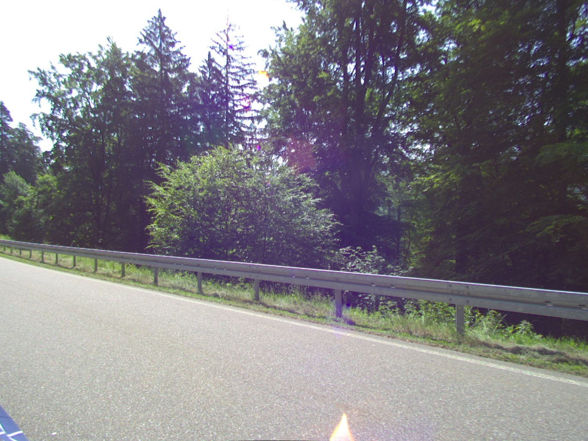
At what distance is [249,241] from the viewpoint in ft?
52.6

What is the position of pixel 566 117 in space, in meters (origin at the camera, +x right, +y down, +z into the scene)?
(8.37, -3.09, 11.70)

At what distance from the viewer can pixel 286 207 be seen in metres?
16.4

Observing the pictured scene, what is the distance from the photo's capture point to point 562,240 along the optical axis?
12.1m

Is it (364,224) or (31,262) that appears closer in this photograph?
(31,262)

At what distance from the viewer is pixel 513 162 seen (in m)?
13.7

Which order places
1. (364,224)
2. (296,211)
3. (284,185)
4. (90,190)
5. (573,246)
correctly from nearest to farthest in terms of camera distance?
1. (573,246)
2. (284,185)
3. (296,211)
4. (364,224)
5. (90,190)

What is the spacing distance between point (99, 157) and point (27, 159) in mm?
44115

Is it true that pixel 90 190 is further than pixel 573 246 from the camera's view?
Yes

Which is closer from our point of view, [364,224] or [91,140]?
[364,224]

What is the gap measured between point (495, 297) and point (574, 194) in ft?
17.1

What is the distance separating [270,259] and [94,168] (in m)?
36.4

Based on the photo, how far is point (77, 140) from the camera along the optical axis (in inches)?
1532

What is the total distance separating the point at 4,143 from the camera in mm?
76365

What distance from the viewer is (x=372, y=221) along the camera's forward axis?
27.6m

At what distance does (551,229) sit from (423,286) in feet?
17.8

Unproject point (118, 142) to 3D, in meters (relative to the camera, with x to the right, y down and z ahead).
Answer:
(-23.09, -9.94, 47.20)

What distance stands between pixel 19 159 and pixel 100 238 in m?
47.8

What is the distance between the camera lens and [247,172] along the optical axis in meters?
17.4

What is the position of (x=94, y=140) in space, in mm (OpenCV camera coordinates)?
(-24010, -9284, 42946)

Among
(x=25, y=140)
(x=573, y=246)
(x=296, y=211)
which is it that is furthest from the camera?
(x=25, y=140)

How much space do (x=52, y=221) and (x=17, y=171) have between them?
146ft

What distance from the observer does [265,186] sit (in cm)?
1589
